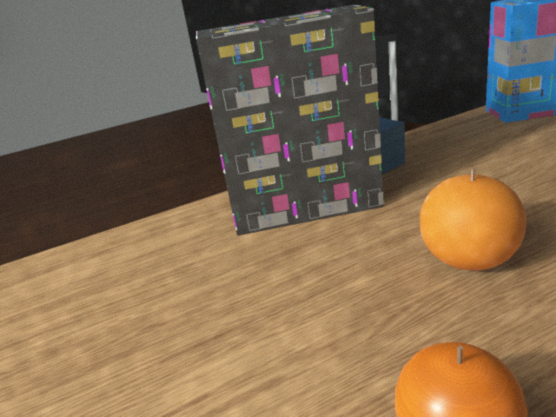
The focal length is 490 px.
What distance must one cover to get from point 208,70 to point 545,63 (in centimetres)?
49.9

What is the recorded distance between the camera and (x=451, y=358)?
0.257 metres

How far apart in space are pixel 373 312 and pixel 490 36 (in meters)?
0.531

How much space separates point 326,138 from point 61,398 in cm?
32.6

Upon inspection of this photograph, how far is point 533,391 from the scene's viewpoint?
0.304m

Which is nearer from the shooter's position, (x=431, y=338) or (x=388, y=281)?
(x=431, y=338)

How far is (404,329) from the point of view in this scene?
369 mm

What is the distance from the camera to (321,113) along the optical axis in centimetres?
48.8

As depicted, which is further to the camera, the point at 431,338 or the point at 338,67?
the point at 338,67

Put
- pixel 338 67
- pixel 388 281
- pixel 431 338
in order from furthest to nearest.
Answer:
pixel 338 67
pixel 388 281
pixel 431 338

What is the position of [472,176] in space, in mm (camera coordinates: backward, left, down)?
(-398, -157, -26)

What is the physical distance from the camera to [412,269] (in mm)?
434

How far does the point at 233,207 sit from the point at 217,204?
99mm

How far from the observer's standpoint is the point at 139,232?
575 mm

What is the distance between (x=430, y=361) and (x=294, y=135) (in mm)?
287

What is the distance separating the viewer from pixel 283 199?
0.522 metres

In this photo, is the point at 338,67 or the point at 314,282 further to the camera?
the point at 338,67

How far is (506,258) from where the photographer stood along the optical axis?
39.6cm

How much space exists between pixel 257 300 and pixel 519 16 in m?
0.529

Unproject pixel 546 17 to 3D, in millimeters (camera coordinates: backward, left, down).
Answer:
(-658, -358, -255)

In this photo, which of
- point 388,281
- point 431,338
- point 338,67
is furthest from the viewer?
point 338,67

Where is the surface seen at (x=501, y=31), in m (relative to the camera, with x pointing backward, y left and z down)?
(-0.690, -0.313, -0.248)

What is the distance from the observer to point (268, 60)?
0.458 meters
